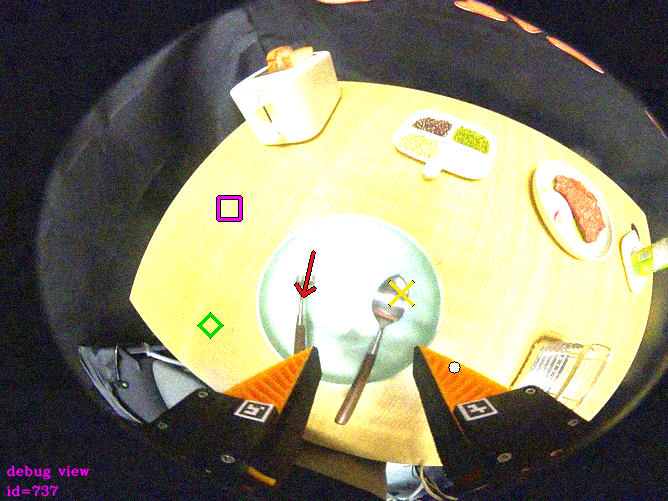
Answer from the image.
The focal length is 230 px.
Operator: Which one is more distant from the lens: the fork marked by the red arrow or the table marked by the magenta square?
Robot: table
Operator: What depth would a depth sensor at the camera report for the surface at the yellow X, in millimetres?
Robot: 257
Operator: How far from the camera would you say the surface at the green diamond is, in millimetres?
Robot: 310
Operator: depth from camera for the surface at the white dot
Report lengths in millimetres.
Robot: 99
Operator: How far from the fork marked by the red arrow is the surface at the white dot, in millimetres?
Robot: 208
